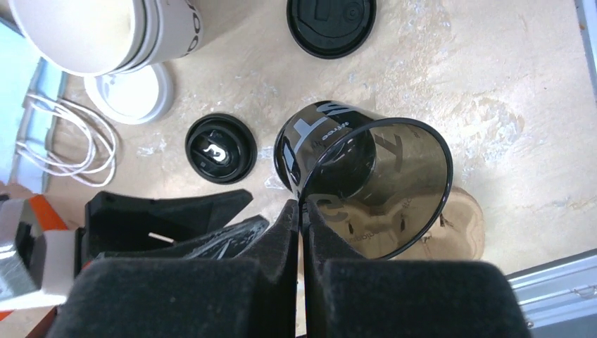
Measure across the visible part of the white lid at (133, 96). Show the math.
True size ≈ 8.6 cm
Edges: (95, 104), (172, 89)
Apparent size = √((172 − 95)² + (104 − 89)²) = 78 px
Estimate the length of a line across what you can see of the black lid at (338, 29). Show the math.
True size ≈ 8.0 cm
Edges: (290, 29), (370, 29)
Apparent size = 370 − 290 = 80 px
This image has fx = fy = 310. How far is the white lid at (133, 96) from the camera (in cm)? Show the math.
Distance = focal length × true size ÷ apparent size = 310 × 8.6 ÷ 78 = 34.2 cm
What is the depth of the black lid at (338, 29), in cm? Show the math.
Distance = focal length × true size ÷ apparent size = 310 × 8.0 ÷ 80 = 31.0 cm
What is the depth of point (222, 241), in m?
0.231
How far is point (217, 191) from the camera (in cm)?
40.3
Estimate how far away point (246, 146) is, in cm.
36.1
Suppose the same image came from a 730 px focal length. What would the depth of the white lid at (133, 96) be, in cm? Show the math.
Distance = focal length × true size ÷ apparent size = 730 × 8.6 ÷ 78 = 80.5 cm
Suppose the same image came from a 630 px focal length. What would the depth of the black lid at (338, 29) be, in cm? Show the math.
Distance = focal length × true size ÷ apparent size = 630 × 8.0 ÷ 80 = 63.0 cm
